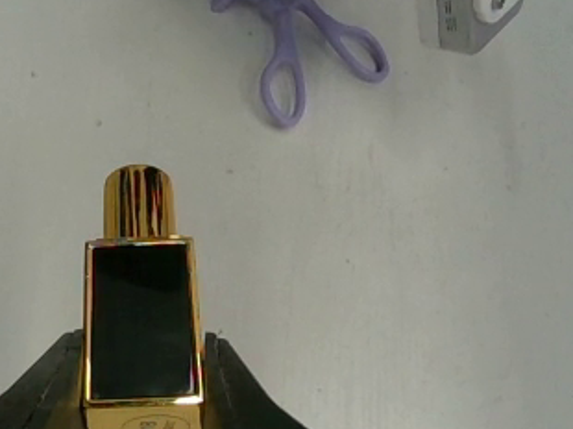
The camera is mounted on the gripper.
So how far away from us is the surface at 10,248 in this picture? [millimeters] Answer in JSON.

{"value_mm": 299}

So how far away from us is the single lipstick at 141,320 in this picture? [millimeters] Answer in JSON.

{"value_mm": 135}

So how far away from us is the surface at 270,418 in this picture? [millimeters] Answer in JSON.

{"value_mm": 98}

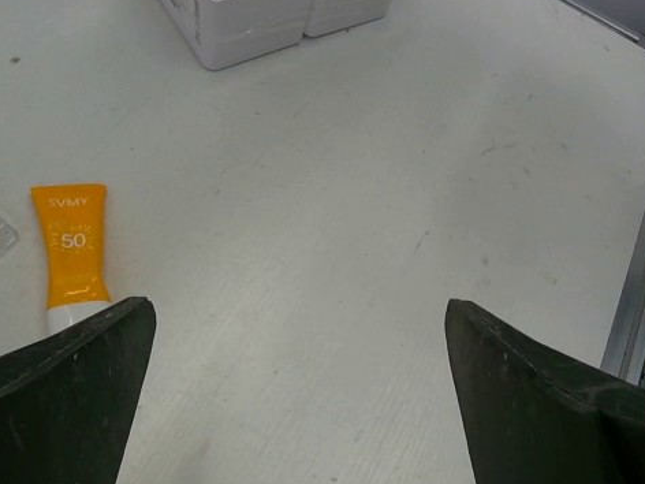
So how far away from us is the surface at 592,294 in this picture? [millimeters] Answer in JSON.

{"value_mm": 409}

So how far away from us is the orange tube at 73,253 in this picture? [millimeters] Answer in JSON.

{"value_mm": 317}

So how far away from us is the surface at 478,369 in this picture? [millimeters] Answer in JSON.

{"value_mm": 120}

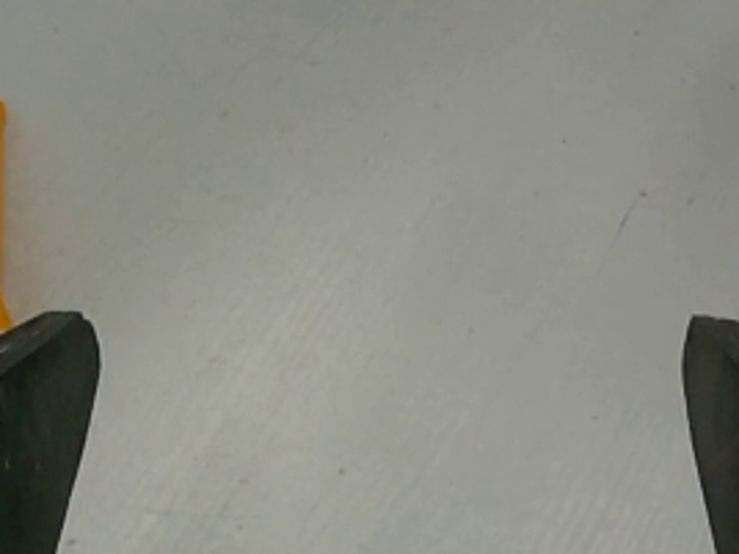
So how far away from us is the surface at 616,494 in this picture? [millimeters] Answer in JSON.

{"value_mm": 355}

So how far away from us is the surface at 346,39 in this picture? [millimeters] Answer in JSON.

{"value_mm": 406}

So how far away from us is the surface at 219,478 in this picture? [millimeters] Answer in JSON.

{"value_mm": 339}

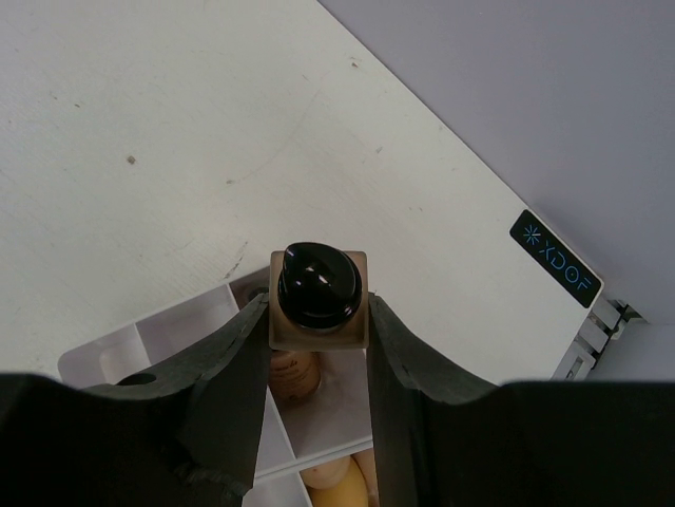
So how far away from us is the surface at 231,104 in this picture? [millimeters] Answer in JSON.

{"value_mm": 336}

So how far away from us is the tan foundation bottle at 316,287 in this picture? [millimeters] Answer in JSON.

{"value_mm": 124}

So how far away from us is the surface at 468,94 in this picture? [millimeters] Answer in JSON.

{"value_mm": 347}

